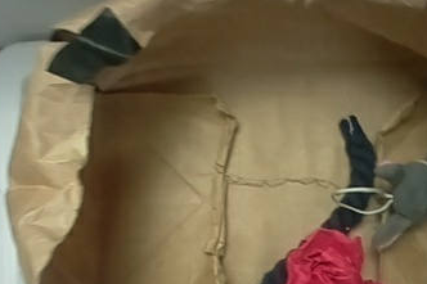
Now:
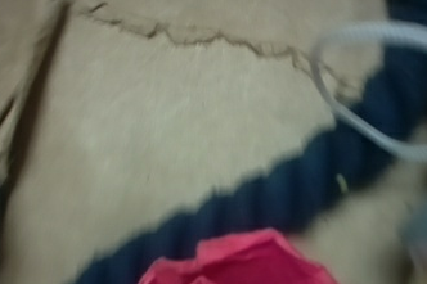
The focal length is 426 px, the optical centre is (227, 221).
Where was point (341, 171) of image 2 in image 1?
[346, 225]
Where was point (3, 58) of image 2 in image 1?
[206, 207]
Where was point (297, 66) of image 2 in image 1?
[319, 185]
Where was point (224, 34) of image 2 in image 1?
[288, 179]
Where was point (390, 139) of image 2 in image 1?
[360, 210]
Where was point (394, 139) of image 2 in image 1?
[361, 210]
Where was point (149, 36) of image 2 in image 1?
[261, 186]
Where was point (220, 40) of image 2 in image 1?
[287, 181]
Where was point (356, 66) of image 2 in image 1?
[341, 180]
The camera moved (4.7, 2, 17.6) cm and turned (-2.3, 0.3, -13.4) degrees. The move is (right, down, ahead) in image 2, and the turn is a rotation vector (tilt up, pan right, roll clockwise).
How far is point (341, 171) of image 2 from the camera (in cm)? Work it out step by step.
Match in image 1: (346, 225)
Lens distortion: small
Without the rotation = (346, 225) rotated by (2.3, -0.3, 13.4) degrees = (341, 235)
Parallax in y = 235 − 171 = 64 px
Pixels from centre = 235 − 221 = 14 px
Depth = (focal length × move down − pixels from centre × move ahead) ÷ parallax = (426 × 2 − 14 × 17.6) ÷ 64 = (852 − 246.4) ÷ 64 = 605.6 ÷ 64 = 9.5 cm
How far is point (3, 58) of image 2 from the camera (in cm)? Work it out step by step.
Match in image 1: (206, 207)
Lens distortion: too large to triangulate
Estimated depth ≈ 10.9 cm
